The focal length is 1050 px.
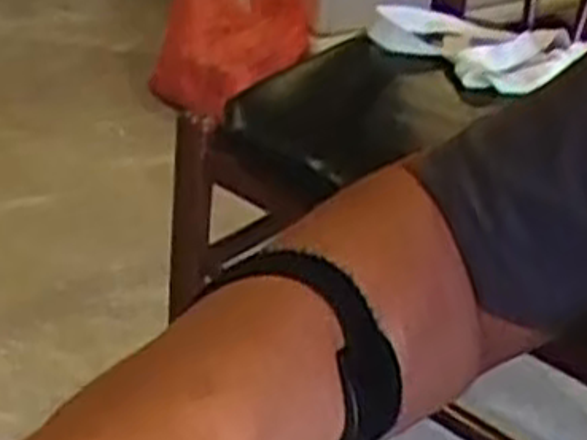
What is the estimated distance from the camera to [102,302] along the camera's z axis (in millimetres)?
1244

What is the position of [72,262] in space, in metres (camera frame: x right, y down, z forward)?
(-0.268, 0.052, 1.256)

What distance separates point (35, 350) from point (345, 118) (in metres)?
0.523

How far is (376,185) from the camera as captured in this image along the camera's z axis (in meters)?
0.379

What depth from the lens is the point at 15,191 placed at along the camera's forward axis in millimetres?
1377

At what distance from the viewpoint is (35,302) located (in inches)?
47.78

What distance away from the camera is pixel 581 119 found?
31.9 cm

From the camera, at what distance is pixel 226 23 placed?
4.691 ft

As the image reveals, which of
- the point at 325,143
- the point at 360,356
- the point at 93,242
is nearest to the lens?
the point at 360,356

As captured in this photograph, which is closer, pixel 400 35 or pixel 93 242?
pixel 400 35

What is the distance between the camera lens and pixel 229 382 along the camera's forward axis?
234 millimetres

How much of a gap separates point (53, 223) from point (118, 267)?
99mm

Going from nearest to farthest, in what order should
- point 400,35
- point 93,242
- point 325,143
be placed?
point 325,143 → point 400,35 → point 93,242

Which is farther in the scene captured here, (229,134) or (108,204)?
(108,204)

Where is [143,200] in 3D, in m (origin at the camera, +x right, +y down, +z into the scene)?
(-0.193, -0.025, 1.339)

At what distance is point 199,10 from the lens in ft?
4.581

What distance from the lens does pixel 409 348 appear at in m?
0.329

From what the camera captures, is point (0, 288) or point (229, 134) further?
point (0, 288)

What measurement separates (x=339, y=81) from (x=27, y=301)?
50.1 centimetres

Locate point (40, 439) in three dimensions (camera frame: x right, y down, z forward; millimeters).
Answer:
(-50, 44, 206)

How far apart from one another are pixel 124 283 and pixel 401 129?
0.472 meters

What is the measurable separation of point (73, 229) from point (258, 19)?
0.416 meters

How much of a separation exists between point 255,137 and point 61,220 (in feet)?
1.741
